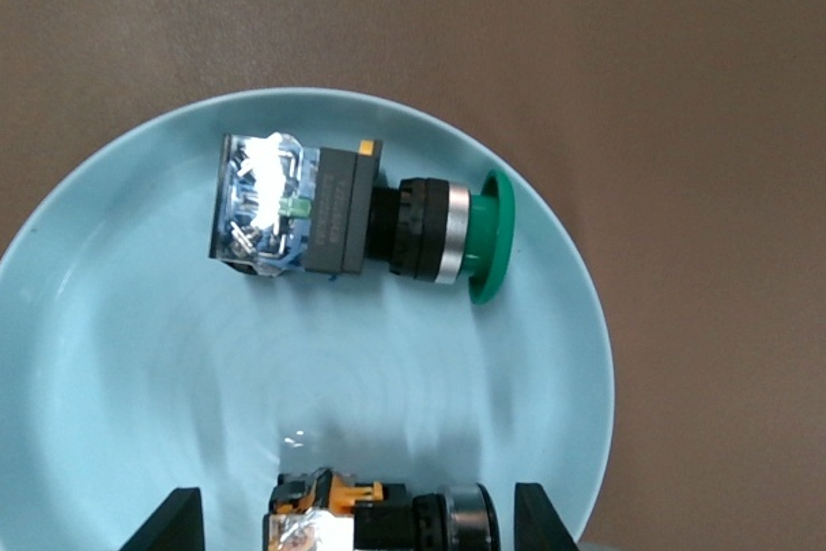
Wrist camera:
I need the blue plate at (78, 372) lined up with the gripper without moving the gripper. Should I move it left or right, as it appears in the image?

right

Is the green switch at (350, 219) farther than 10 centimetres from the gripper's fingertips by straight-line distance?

No.

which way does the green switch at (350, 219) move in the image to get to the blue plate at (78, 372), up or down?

down

